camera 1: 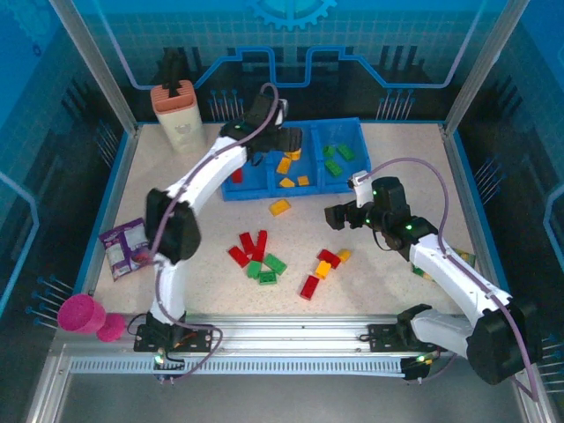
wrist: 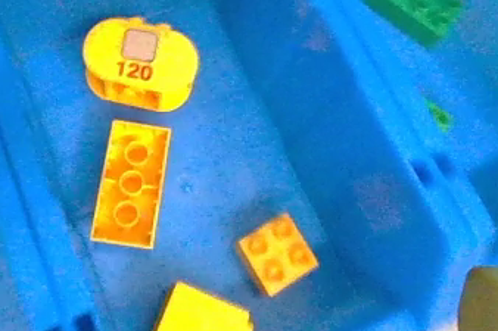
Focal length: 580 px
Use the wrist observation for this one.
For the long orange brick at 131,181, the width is 32 millimeters.
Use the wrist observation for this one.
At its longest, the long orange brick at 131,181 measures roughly 63 millimeters.
